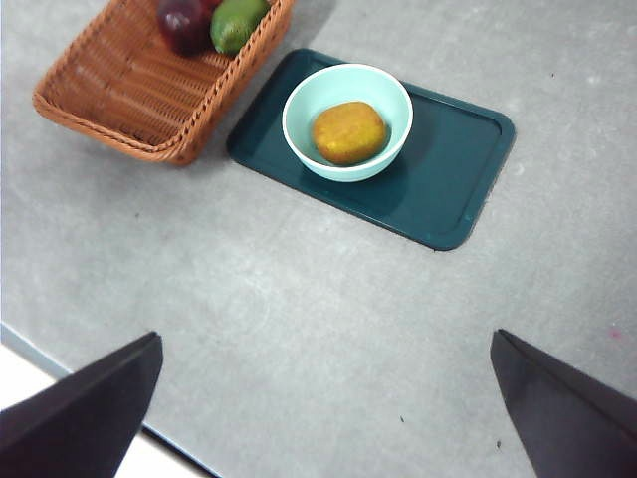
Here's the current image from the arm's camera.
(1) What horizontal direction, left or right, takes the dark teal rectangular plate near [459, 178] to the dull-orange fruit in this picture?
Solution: left
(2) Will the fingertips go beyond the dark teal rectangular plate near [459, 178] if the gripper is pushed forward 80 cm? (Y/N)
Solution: Y.
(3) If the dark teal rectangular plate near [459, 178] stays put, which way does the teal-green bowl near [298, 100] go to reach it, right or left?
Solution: right
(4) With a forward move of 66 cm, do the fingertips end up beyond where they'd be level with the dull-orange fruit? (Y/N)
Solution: Y.
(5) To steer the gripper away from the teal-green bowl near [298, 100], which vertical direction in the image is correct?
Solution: down
